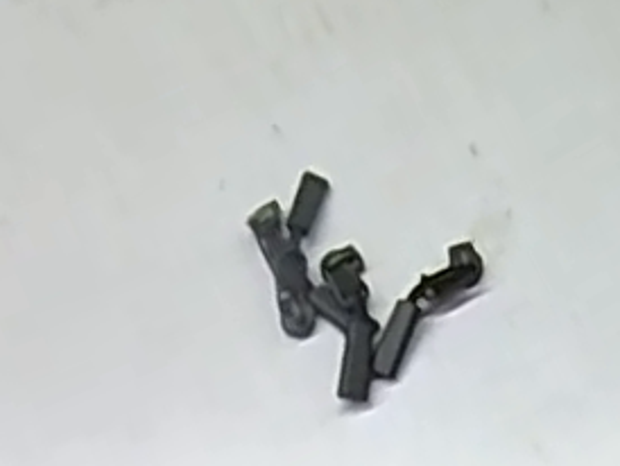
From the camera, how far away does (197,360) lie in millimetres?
406

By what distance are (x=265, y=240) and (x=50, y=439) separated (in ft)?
0.29

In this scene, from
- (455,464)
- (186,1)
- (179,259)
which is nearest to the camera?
(455,464)

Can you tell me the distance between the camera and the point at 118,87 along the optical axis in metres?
0.47

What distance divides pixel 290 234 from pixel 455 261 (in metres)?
0.05

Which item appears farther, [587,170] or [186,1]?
[186,1]

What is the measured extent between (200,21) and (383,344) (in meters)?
0.15

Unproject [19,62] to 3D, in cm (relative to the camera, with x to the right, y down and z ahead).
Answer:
(-10.7, -6.3, 48.0)

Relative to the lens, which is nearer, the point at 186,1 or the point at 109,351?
the point at 109,351

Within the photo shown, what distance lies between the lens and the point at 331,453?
382 mm

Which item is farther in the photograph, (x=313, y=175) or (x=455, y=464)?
(x=313, y=175)

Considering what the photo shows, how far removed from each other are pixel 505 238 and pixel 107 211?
134 mm

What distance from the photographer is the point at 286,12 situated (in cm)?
47.7

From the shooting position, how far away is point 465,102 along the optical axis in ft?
1.47

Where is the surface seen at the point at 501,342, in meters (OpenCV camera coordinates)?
(0.059, 0.034, 0.396)

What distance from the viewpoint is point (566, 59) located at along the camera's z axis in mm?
452

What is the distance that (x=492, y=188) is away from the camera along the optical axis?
0.42 meters

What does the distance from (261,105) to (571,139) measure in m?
0.11

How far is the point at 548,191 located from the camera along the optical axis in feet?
1.39

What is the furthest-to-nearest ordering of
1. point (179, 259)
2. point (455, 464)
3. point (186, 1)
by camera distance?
point (186, 1) → point (179, 259) → point (455, 464)

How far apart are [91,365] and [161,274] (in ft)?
0.12

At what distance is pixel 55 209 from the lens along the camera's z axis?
44.4cm

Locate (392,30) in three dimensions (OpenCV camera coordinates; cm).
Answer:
(3.0, -7.5, 46.8)
